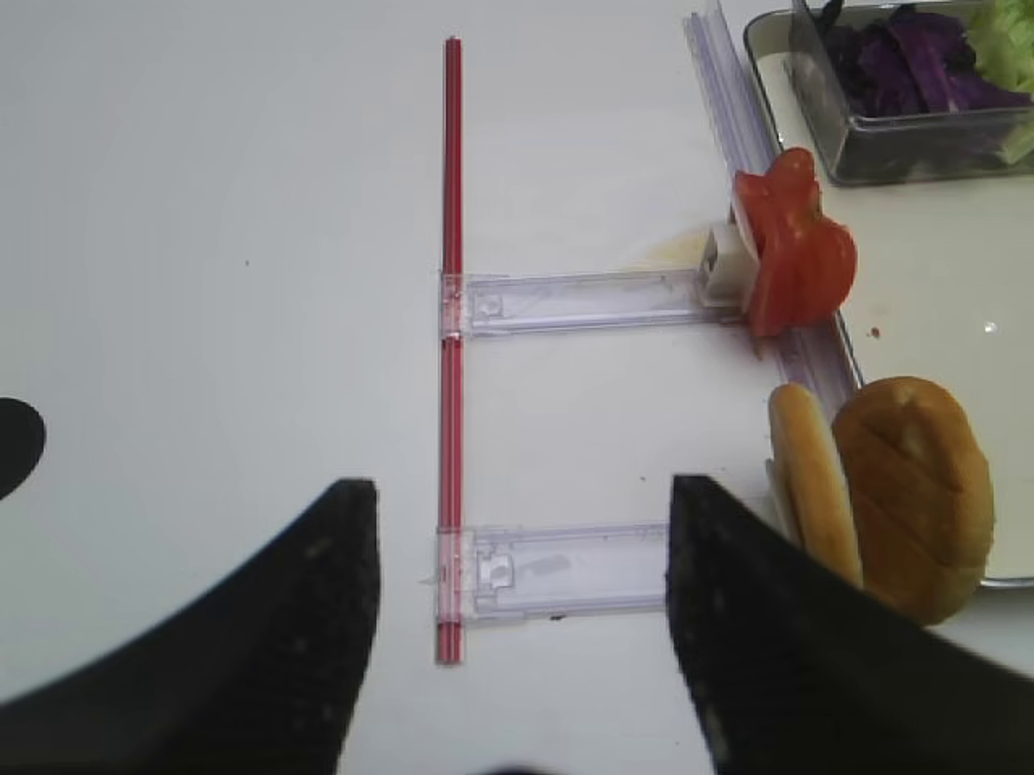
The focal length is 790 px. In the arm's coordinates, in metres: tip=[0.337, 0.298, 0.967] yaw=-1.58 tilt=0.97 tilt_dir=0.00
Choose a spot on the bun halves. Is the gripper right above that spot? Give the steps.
Bun halves: pixel (882, 493)
Where the gripper would land: (527, 744)
Error right in the image: about 0.128 m
Error up in the image: about 0.072 m
Image right, in the arm's axes = (cos(yaw), sin(yaw)) = (cos(-1.58), sin(-1.58)) = (-0.009, -1.000)
Image up, in the arm's axes = (-sin(yaw), cos(yaw)) = (1.000, -0.009)
Move = error right * image right + error up * image up = 0.128 * (-0.009, -1.000) + 0.072 * (1.000, -0.009) = (0.071, -0.129) m
Target = tip + move = (0.337, 0.298) + (0.071, -0.129) = (0.408, 0.169) m
Distance to move = sqrt(0.071^2 + (-0.129)^2) = 0.147 m
Lined up (within 0.02 m)? 0.147 >= 0.02, so no
